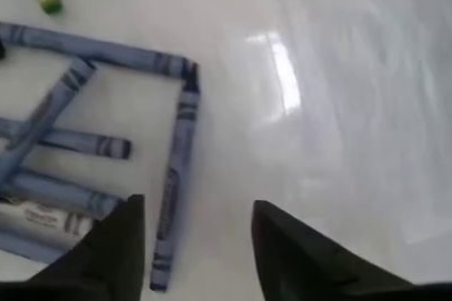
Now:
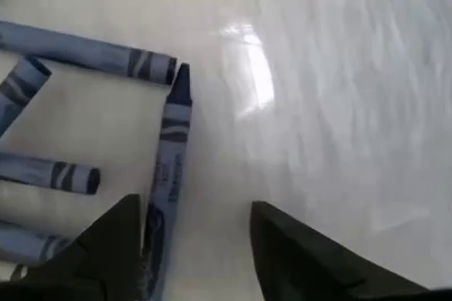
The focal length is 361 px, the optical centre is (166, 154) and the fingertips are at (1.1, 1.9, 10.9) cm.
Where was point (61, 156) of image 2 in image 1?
[103, 131]
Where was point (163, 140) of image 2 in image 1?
[179, 119]
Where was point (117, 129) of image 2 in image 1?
[145, 111]
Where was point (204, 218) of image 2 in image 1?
[211, 189]
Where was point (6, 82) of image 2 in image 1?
[66, 76]
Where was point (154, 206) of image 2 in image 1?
[171, 168]
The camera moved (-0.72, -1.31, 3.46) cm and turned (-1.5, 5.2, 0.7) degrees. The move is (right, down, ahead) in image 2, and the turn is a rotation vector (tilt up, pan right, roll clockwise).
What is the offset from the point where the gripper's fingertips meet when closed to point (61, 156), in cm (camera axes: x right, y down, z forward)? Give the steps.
Match in image 1: (103, 131)
Lens distortion: small
With the camera's turn undone = (103, 131) rotated by (1.5, -5.2, -0.7) degrees = (68, 122)
Disparity in y = 122 − 156 = -34 px
Pixels from centre = 122 − 154 = -32 px
Depth = (focal length × move down − pixels from centre × move ahead) / disparity = (361 × (-1.31) − (-32) × 3.46) / (-34) = (-472.91 − (-110.72)) / (-34) = -362.19 / (-34) = 10.7 cm
Right of the camera = (x − centre x) × depth / focal length = (61 − 166) × 10.7 / 361 = -3.1 cm
Down from the camera = (y − centre y) × depth / focal length = (156 − 154) × 10.7 / 361 = 0.1 cm
From the fingertips = (right, down, depth) − fingertips = (-3.1, 0.1, 10.7) − (1.1, 1.9, 10.9) = (-4.2, -1.8, -0.2) cm
Between the fingers? maybe
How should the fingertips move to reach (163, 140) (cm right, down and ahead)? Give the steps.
Match in image 1: (179, 119)
Lens distortion: small
With the camera's turn undone = (179, 119) rotated by (1.5, -5.2, -0.7) degrees = (146, 109)
Disparity in y = 109 − 140 = -31 px
Pixels from centre = 109 − 154 = -45 px
Depth = (focal length × move down − pixels from centre × move ahead) / disparity = (361 × (-1.31) − (-45) × 3.46) / (-31) = (-472.91 − (-155.7)) / (-31) = -317.21 / (-31) = 10.2 cm
Right of the camera = (x − centre x) × depth / focal length = (163 − 166) × 10.2 / 361 = -0.1 cm
Down from the camera = (y − centre y) × depth / focal length = (140 − 154) × 10.2 / 361 = -0.4 cm
From the fingertips = (right, down, depth) − fingertips = (-0.1, -0.4, 10.2) − (1.1, 1.9, 10.9) = (-1.2, -2.3, -0.7) cm
Between the fingers? no
